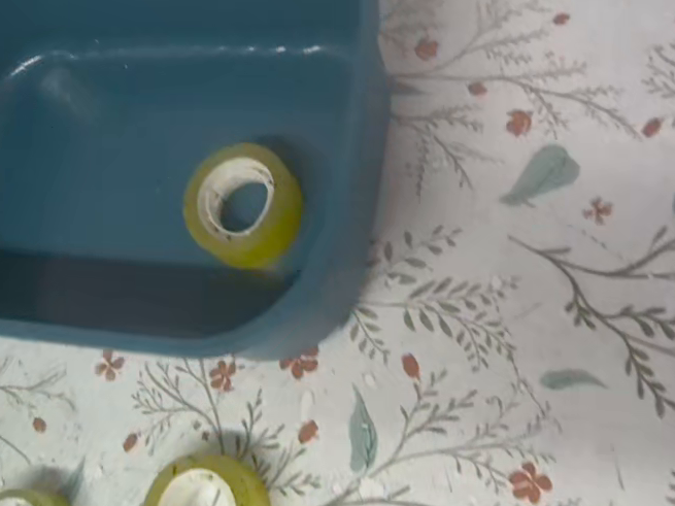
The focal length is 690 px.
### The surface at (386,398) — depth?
274 millimetres.

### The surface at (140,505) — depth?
296 millimetres.

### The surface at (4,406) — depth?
337 millimetres.

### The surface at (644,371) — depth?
244 millimetres.

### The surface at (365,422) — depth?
274 millimetres.

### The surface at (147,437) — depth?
306 millimetres.

